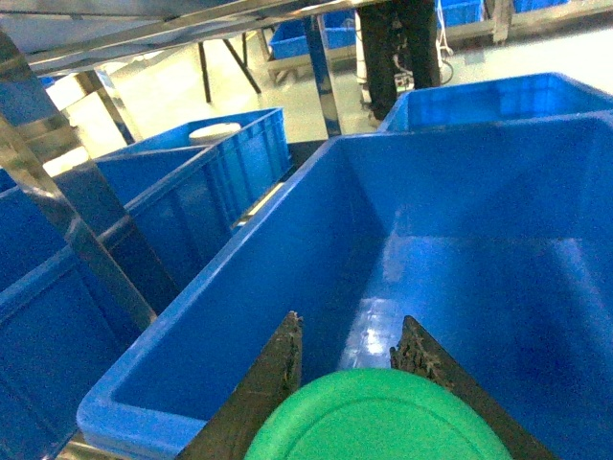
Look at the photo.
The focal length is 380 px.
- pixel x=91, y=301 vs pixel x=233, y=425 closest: pixel x=233, y=425
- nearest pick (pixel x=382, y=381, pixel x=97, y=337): pixel x=382, y=381
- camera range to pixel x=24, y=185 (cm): 28.1
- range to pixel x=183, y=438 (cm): 17.2
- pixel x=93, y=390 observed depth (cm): 20.9
